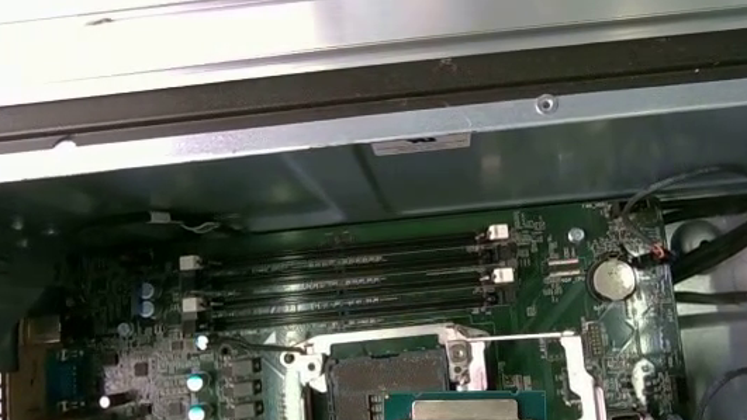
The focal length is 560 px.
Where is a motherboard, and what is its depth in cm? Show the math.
Location: (244, 356)
Endpoints: (62, 415), (684, 374)
Size in the image = √((684 - 62)² + (415 - 374)²) = 623 px
True size ≈ 29.5 cm
Depth = focal length · true size / size in the image = 560 · 29.5 / 623 = 26.5 cm
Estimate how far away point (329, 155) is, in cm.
16.6
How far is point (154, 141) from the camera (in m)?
0.131
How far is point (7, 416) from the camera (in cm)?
24.0
